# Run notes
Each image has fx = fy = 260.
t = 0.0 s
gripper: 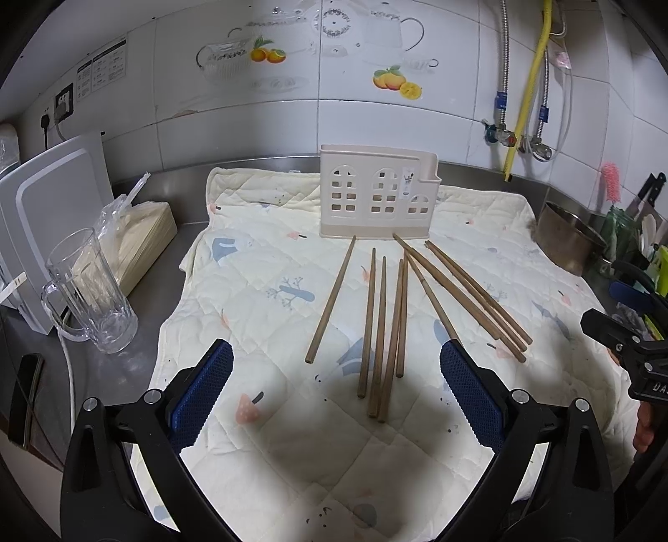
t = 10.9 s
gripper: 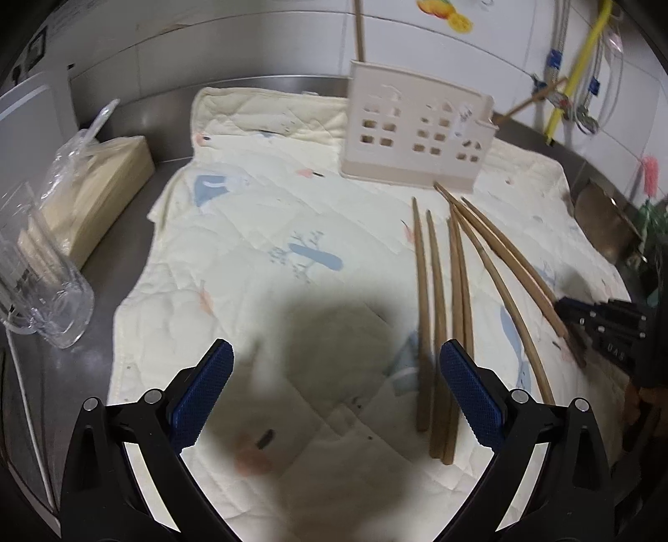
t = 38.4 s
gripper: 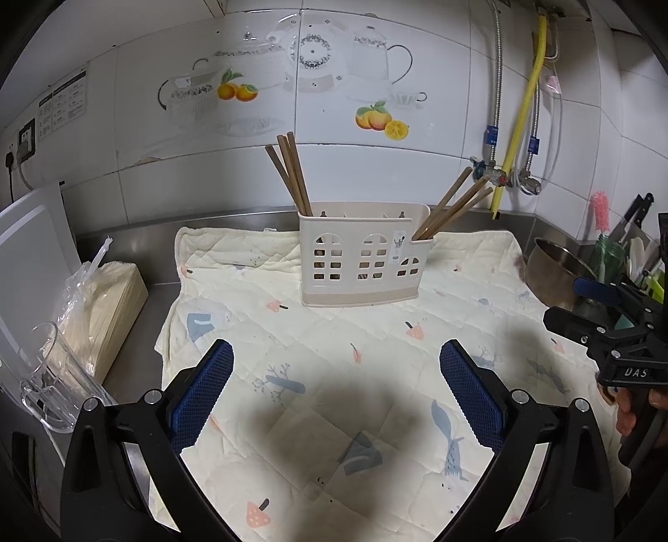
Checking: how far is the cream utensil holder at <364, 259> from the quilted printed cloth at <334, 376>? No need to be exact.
0.16 m
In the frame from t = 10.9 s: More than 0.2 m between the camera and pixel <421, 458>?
nope
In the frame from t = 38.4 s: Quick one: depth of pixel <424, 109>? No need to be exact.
0.38 m
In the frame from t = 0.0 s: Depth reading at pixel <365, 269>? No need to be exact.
0.35 m
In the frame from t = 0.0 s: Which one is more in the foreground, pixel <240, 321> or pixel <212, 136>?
pixel <240, 321>
